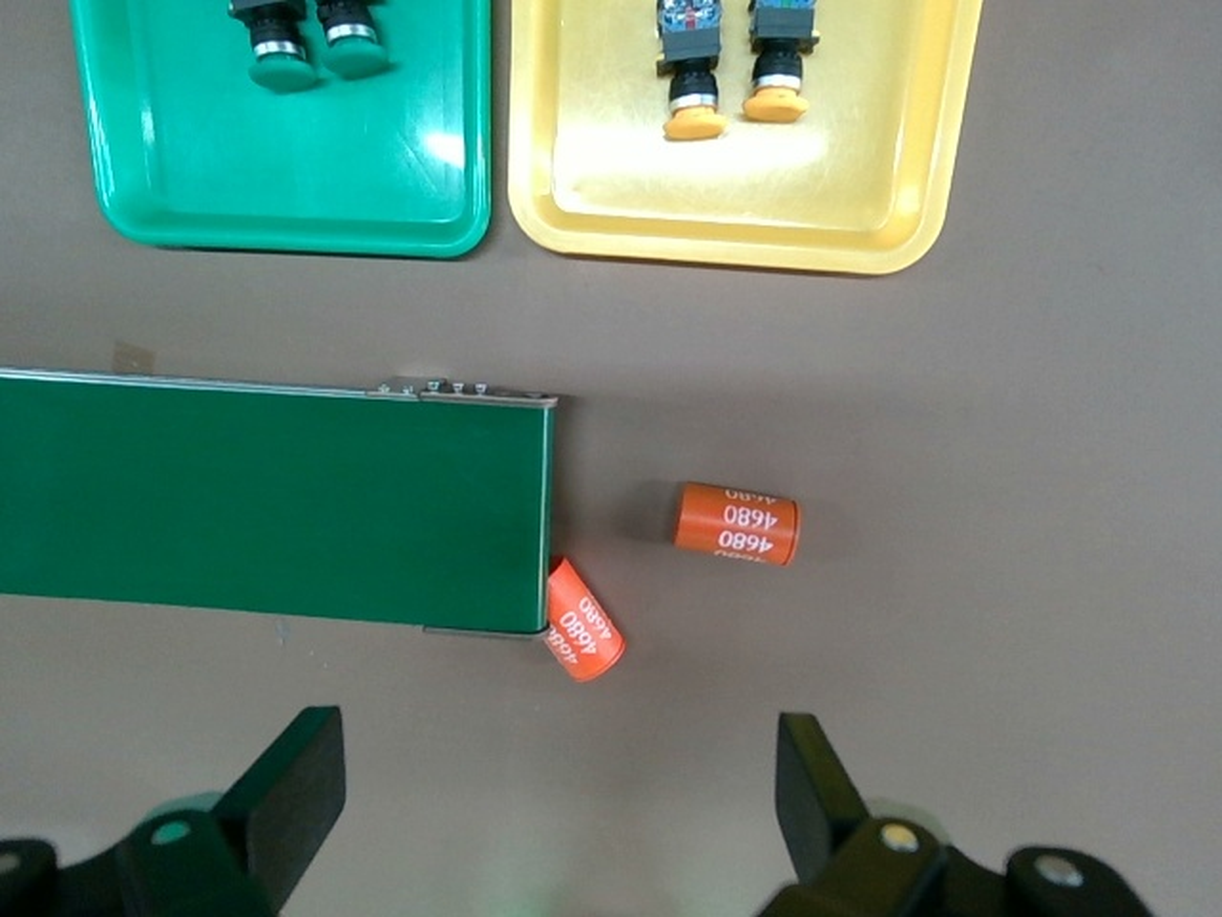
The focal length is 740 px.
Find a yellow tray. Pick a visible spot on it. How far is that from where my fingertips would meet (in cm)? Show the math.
Where the fingertips would meet: pixel (567, 730), depth: about 16.4 cm
Yellow tray: pixel (842, 190), depth: about 46.5 cm
Ahead = object depth - fingertip depth = 46.5 - 16.4 = 30.1 cm
Right of the fingertips: about 15.4 cm
Down from the fingertips: about -23.2 cm
Total distance = sqrt(ahead^2 + right^2 + down^2) = sqrt(30.1^2 + 15.4^2 + (-23.2)^2) = 41.0 cm
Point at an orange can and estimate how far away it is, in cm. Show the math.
Pixel: (722, 520)
Edge pixels: (678, 514), (798, 534)
Size in pixels = sqrt((798 - 678)^2 + (534 - 514)^2) = 122 px
Actual size: about 8.3 cm
Depth = focal length * actual size / size in pixels = 740 * 8.3 / 122 = 50.3 cm
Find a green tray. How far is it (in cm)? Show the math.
Pixel: (363, 167)
Edge pixels: (88, 128), (487, 128)
Size in pixels = 487 - 88 = 399 px
Actual size: about 25.1 cm
Depth = focal length * actual size / size in pixels = 740 * 25.1 / 399 = 46.6 cm
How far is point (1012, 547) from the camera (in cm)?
52.1
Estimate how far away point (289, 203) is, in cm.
48.4
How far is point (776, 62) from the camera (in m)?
0.426
